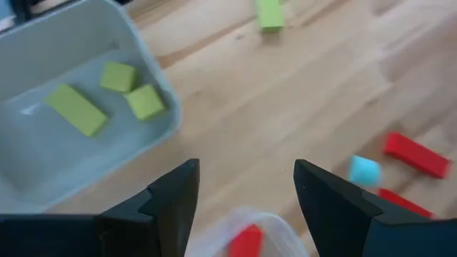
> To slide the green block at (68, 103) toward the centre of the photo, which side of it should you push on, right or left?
left
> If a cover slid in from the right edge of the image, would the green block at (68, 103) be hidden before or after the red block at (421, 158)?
after
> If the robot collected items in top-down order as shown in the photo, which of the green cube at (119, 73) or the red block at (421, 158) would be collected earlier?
the green cube
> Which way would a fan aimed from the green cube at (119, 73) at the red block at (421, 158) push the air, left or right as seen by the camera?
right
